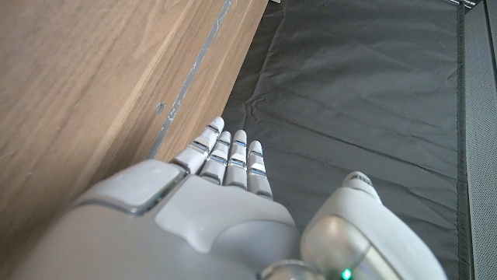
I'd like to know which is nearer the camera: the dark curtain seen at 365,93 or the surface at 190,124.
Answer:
The surface at 190,124
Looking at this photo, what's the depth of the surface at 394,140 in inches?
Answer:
Approximately 23.6 inches
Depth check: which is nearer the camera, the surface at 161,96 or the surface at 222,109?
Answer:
The surface at 161,96
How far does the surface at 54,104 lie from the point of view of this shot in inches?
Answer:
Approximately 4.3 inches
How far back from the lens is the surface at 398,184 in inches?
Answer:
Approximately 21.8 inches
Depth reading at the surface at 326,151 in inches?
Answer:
Approximately 22.0 inches
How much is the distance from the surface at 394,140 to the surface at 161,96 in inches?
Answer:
Approximately 28.4 inches
